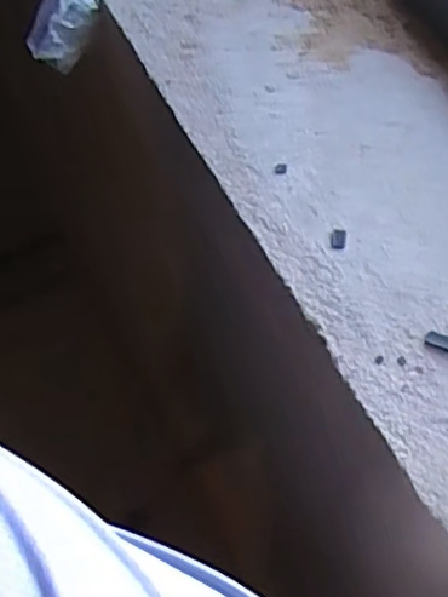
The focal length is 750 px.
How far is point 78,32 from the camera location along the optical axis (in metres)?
0.654

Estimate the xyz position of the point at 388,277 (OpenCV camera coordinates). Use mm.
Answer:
(115, -14, 511)

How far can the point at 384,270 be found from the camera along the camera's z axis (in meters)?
0.514

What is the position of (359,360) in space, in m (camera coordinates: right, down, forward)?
(0.089, 0.041, 0.484)

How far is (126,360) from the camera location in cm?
96.7

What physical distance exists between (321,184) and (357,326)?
0.395 feet

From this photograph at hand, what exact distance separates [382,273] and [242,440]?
1.600 feet

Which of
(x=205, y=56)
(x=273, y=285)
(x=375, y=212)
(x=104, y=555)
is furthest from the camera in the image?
(x=273, y=285)

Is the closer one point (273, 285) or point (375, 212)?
point (375, 212)

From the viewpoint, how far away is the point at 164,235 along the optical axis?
33.29 inches

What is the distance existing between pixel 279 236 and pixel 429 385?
148 millimetres

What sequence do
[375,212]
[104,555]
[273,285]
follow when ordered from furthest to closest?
[273,285]
[375,212]
[104,555]

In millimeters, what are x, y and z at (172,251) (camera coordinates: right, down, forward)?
(-56, -53, 854)

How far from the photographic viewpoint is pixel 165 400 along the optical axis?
95.8 cm

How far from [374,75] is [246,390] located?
44.8 cm

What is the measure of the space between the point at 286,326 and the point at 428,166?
1.122 ft

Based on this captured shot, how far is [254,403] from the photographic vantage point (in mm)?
928

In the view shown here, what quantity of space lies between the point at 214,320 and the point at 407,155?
0.383m

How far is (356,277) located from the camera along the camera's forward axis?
51.0 centimetres

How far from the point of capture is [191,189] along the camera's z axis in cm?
77.7

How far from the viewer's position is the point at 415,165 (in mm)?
563

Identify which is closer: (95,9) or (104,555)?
(104,555)

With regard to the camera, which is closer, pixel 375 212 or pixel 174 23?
pixel 375 212
